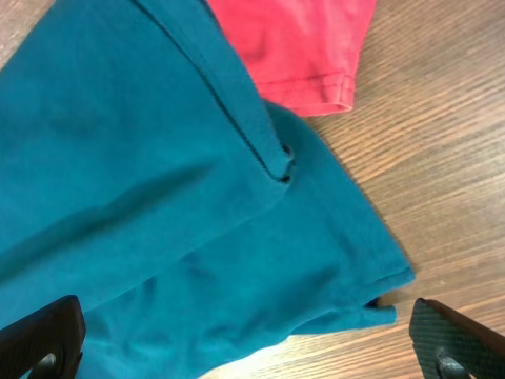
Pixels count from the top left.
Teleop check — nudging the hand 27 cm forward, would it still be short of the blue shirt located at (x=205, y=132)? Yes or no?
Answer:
no
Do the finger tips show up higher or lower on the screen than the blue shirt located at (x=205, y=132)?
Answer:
In the photo, the finger tips appear lower than the blue shirt located at (x=205, y=132).
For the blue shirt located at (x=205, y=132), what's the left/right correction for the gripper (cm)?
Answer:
Maybe 2.7 cm to the left.
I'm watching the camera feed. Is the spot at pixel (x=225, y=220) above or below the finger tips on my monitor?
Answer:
In the photo, the spot at pixel (x=225, y=220) is above the finger tips.
